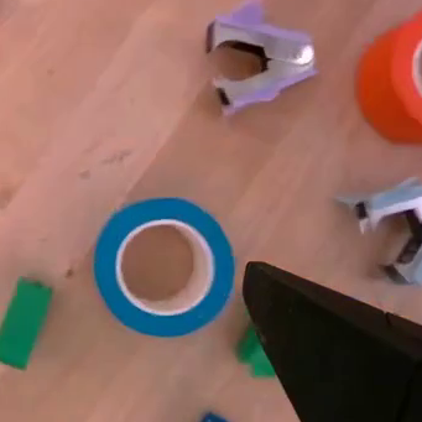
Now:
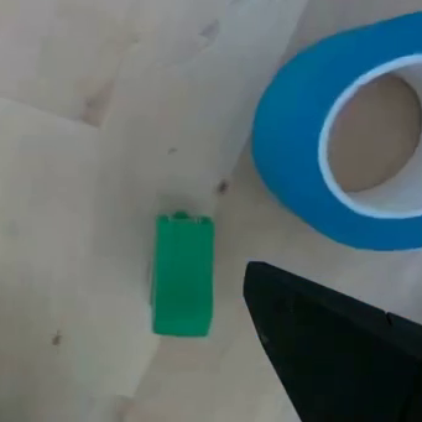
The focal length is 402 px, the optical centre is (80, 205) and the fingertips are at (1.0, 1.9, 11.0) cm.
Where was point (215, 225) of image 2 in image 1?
[54, 295]
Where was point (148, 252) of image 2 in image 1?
[9, 306]
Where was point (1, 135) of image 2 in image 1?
out of view
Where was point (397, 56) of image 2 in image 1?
[166, 217]
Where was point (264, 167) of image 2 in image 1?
[96, 266]
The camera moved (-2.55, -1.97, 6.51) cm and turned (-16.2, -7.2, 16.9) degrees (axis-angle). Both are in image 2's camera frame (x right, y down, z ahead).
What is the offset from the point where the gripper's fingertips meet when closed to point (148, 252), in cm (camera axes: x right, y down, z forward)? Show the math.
In image 1: (9, 306)
Lens distortion: small
With the camera's turn undone = (9, 306) rotated by (16.2, 7.2, -16.9) degrees = (76, 199)
Shift in x = 76 - 148 = -72 px
Pixels from centre = 76 - 80 = -4 px
Depth = (focal length * move right - pixels from centre * move ahead) / shift = (402 * (-2.55) - (-4) * 6.51) / (-72) = (-1025.1 - (-26.04)) / (-72) = -999.06 / (-72) = 13.9 cm
Right of the camera = (x - centre x) * depth / focal length = (148 - 80) * 13.9 / 402 = 2.4 cm
Down from the camera = (y - centre y) * depth / focal length = (252 - 205) * 13.9 / 402 = 1.6 cm
Offset = (right, down, depth) - fingertips = (2.4, 1.6, 13.9) - (1.0, 1.9, 11.0) = (1.4, -0.3, 2.9) cm
Between the fingers? no
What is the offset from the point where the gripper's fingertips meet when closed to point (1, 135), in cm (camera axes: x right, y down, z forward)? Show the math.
In image 1: out of view, so can't triangulate
Estimated depth ≈ 13.5 cm
Right of the camera = (x - centre x) * depth / focal length = (1 - 80) * 13.5 / 402 = -2.7 cm
Down from the camera = (y - centre y) * depth / focal length = (135 - 205) * 13.5 / 402 = -2.4 cm
Offset = (right, down, depth) - fingertips = (-2.7, -2.4, 13.5) - (1.0, 1.9, 11.0) = (-3.7, -4.3, 2.5) cm
Between the fingers? no
